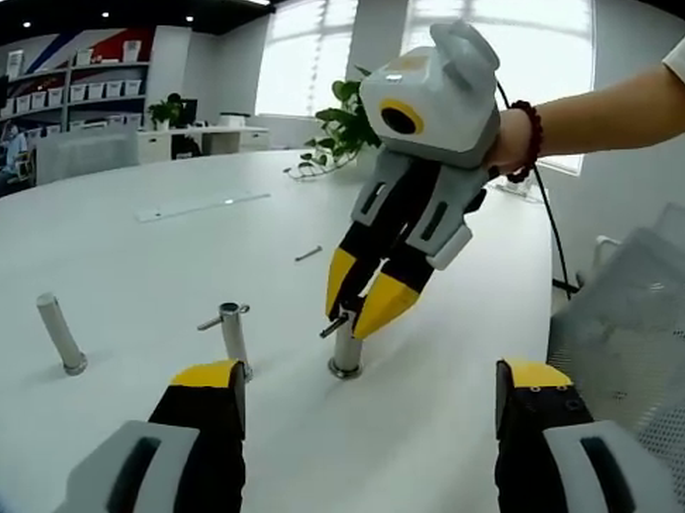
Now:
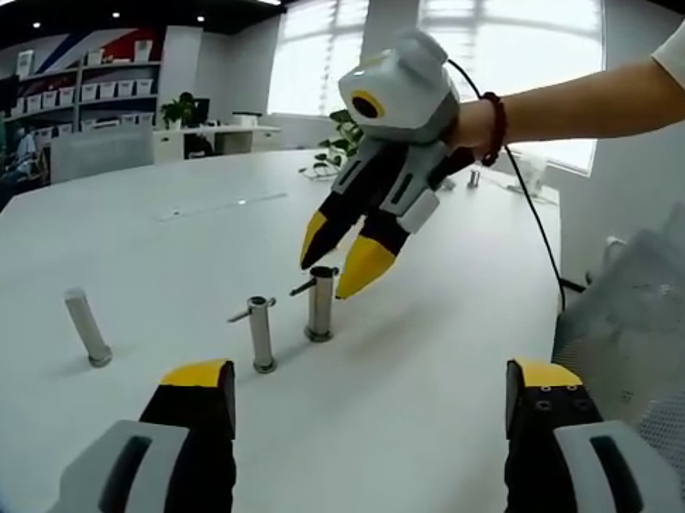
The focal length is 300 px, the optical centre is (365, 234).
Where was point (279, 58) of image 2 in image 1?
[267, 59]
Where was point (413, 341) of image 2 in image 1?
[399, 348]
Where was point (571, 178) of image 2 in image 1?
[561, 177]
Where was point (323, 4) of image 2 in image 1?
[312, 4]
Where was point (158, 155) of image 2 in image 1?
[145, 156]
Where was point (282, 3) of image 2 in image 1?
[271, 3]
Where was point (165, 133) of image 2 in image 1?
[153, 134]
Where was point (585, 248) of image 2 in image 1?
[574, 247]
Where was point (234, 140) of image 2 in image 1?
[221, 140]
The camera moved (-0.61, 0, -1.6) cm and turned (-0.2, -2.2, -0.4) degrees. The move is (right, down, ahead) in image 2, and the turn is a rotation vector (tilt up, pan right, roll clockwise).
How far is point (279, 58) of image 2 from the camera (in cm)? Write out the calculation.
Same point in image 1: (267, 59)
Lens distortion: too large to triangulate
Depth by eye ≈ 371.2 cm
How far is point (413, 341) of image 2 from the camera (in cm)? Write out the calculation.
Same point in image 1: (399, 348)
Lens distortion: small
With the camera's turn undone = (399, 348) rotated by (0.2, 2.2, 0.4) degrees = (410, 348)
Disparity in y = 348 - 341 = 7 px, too small to triangulate
Depth by eye ≈ 26.2 cm
